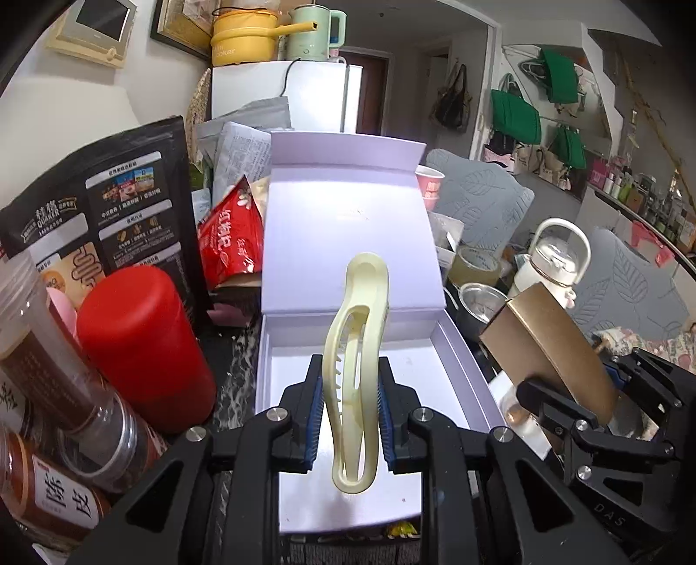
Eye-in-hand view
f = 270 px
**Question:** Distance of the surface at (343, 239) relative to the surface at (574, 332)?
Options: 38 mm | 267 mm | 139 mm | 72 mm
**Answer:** 267 mm

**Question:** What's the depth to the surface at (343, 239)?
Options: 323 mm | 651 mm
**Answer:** 323 mm

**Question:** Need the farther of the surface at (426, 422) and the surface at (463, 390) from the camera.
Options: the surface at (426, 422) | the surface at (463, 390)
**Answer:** the surface at (463, 390)

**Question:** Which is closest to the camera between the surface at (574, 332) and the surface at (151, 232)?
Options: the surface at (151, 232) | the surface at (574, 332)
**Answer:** the surface at (574, 332)

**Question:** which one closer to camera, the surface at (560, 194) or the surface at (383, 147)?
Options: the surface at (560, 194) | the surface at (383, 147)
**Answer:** the surface at (383, 147)

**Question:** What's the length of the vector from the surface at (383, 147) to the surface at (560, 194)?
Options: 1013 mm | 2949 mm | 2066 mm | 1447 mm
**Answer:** 2066 mm

